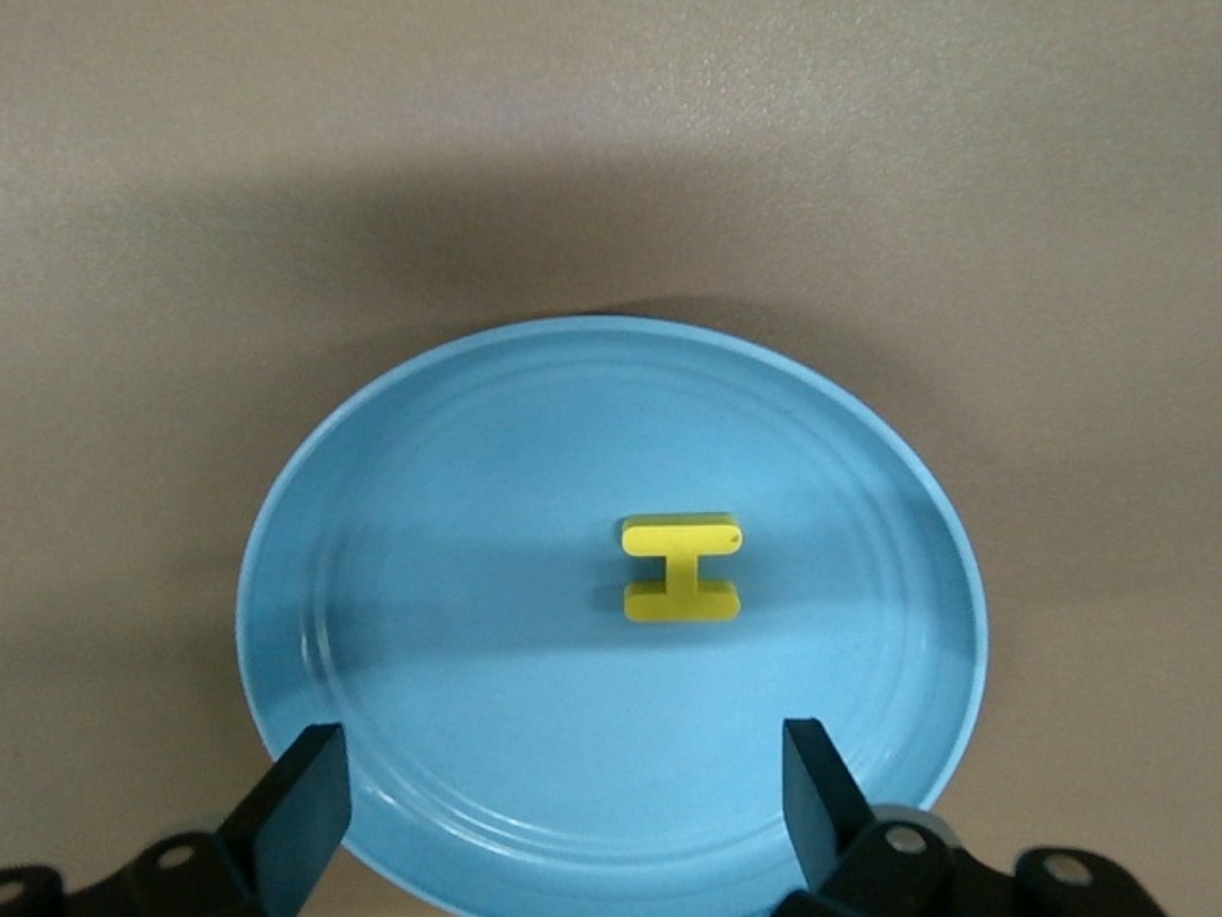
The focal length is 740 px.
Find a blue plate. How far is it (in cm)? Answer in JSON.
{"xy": [566, 759], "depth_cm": 23.1}
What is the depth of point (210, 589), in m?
0.220
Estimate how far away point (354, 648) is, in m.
0.217
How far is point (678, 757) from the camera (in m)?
0.229
